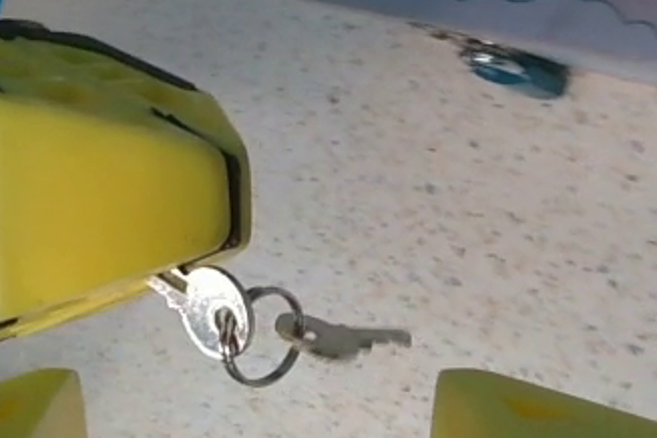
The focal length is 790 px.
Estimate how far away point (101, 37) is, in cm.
56.2
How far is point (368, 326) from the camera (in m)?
0.331
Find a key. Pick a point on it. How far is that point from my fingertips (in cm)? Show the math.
Where the fingertips would meet: at (257, 406), depth ≈ 9.3 cm
Key: at (205, 296), depth ≈ 11.9 cm
Forward = object depth - fingertip depth = 11.9 - 9.3 = 2.6 cm
Right of the fingertips ≈ -0.7 cm
Down from the fingertips ≈ -0.7 cm
Distance = √(forward² + right² + down²) = √(2.6² + (-0.7)² + (-0.7)²) = 2.8 cm
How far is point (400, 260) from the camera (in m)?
0.326
